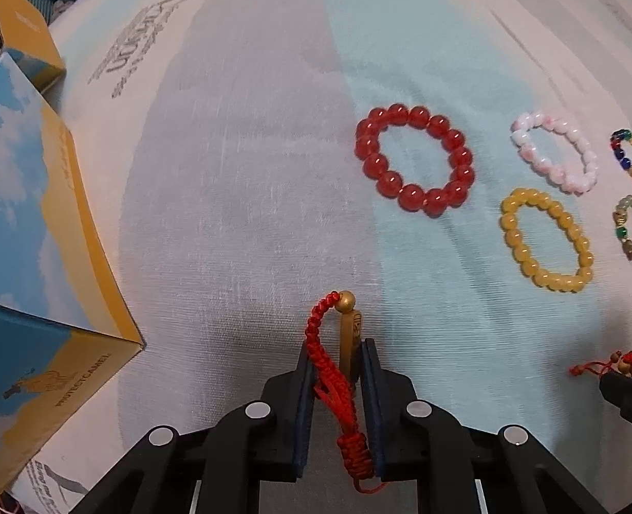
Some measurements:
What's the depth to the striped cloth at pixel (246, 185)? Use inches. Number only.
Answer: 6.7
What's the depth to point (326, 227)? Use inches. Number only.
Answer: 6.3
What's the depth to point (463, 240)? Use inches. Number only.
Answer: 6.1
